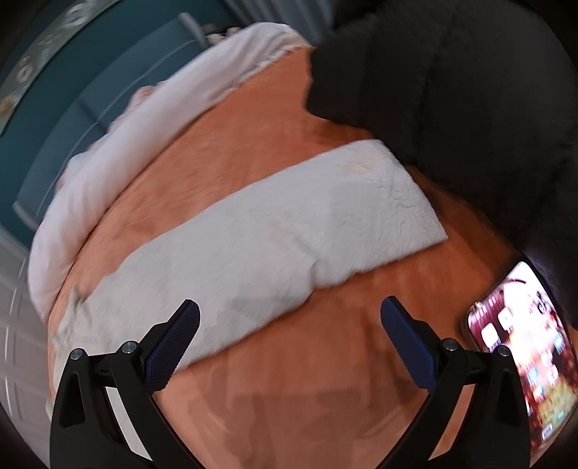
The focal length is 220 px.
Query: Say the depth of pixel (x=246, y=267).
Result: 0.170 m
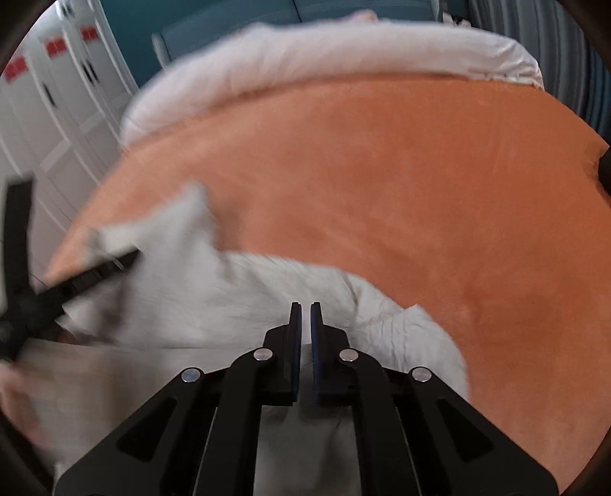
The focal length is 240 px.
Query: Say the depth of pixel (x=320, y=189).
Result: 0.231 m
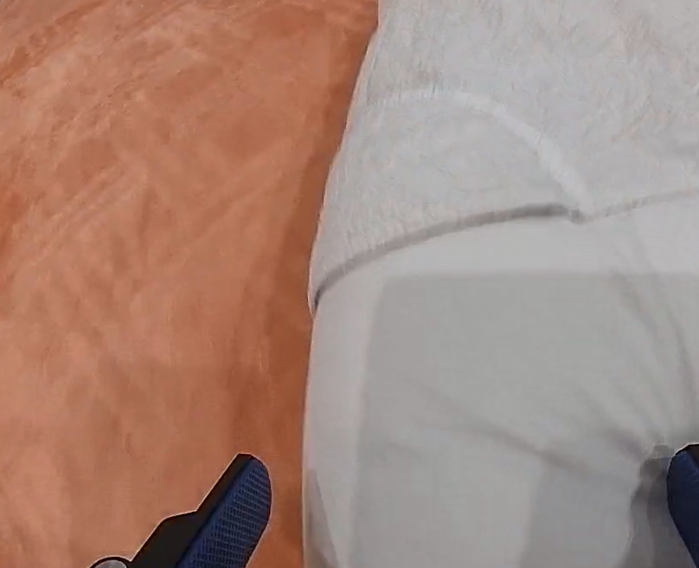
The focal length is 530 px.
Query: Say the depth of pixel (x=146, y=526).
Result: 0.202 m
